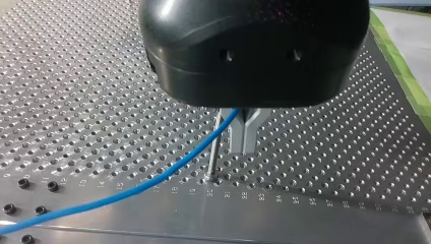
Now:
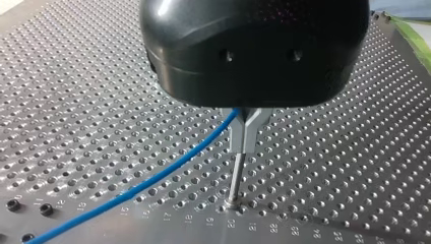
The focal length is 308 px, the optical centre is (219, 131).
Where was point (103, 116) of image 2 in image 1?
[94, 103]
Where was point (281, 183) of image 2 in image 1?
[251, 159]
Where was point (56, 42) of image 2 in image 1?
[42, 31]
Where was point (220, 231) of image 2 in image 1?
[200, 199]
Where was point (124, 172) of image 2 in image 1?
[117, 153]
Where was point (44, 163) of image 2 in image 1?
[45, 146]
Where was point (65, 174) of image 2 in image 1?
[65, 156]
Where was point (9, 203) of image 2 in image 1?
[20, 182]
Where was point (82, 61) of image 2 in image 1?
[69, 50]
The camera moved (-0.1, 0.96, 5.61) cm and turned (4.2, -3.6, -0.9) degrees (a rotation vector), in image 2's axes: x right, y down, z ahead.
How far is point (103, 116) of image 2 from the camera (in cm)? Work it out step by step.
In image 1: (94, 103)
Lens distortion: small
Corrected for the turn = (94, 103) rotated by (-4.2, 3.6, 0.9) degrees = (117, 124)
Parallax in x = 117 - 103 = 14 px
Pixels from centre = 117 - 219 = -102 px
Depth = (focal length * move right - pixels from centre * move ahead) / parallax = (308 * (-0.1) - (-102) * 5.61) / 14 = (-30.8 - (-572.22)) / 14 = 541.42 / 14 = 38.7 cm
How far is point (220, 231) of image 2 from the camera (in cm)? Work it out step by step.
In image 1: (200, 199)
Lens distortion: small
Corrected for the turn = (200, 199) rotated by (-4.2, 3.6, 0.9) degrees = (218, 223)
Parallax in y = 223 - 231 = -8 px, too small to triangulate
Depth by eye ≈ 28.2 cm
